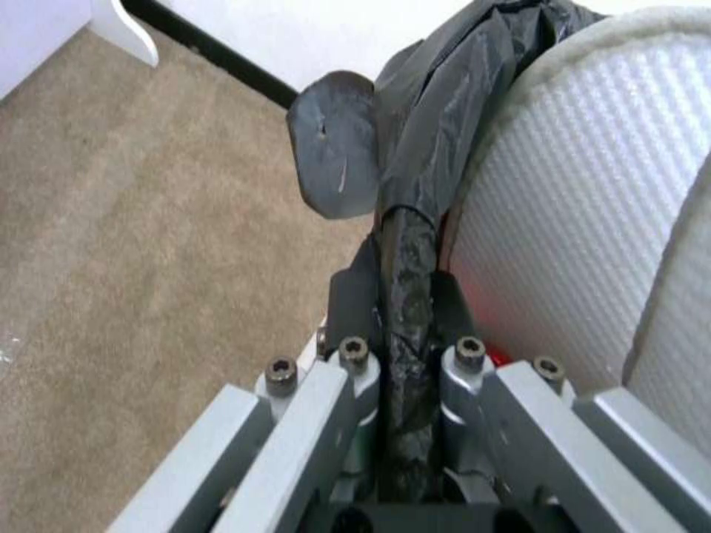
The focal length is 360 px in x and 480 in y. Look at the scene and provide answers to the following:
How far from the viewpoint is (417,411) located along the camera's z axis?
0.311 ft

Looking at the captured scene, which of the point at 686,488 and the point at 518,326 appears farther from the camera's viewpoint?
the point at 518,326

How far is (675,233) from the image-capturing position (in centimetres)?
11.9

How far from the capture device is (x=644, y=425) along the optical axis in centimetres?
7.4

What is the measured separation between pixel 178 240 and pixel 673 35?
67.8 cm

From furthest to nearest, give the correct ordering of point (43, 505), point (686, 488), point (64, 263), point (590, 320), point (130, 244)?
point (130, 244) > point (64, 263) > point (43, 505) > point (590, 320) > point (686, 488)

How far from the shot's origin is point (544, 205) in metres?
0.135

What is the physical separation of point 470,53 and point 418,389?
0.081 metres

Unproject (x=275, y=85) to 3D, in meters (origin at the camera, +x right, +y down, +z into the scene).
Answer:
(-0.211, -0.349, 0.942)

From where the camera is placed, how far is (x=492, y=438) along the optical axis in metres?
0.087

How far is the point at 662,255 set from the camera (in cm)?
12.3

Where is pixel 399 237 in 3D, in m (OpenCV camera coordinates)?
(0.013, -0.006, 0.106)

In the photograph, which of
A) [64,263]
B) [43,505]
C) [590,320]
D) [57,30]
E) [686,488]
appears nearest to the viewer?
[686,488]

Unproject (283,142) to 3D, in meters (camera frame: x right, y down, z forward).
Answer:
(-0.178, -0.224, 0.888)

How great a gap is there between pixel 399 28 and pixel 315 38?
0.201 meters

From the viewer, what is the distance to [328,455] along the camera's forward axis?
0.250 feet

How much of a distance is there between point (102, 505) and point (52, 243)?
30.5 centimetres

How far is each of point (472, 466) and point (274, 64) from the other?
3.135 ft

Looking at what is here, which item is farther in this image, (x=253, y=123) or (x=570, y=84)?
(x=253, y=123)

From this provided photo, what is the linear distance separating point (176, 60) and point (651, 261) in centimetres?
96.7

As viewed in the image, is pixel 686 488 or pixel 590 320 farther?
pixel 590 320

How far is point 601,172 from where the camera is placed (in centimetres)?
12.4

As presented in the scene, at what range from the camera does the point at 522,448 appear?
77mm
